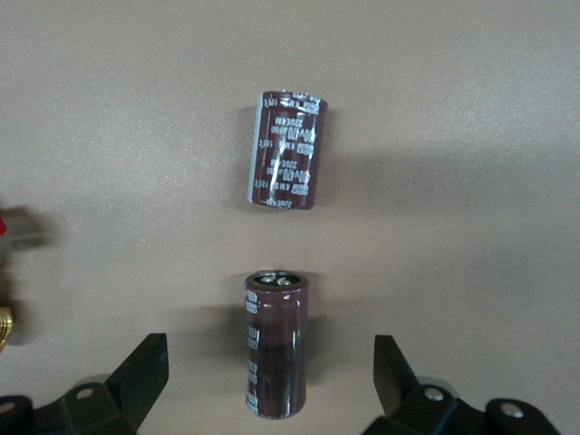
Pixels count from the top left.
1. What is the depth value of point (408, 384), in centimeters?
~11.5 centimeters
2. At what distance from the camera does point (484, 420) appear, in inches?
~3.9 inches
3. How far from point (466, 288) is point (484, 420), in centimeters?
~8.8 centimeters
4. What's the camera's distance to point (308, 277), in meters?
~0.177 meters
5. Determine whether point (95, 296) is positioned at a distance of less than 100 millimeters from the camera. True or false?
False
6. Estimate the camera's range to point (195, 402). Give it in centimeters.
~18.8 centimeters
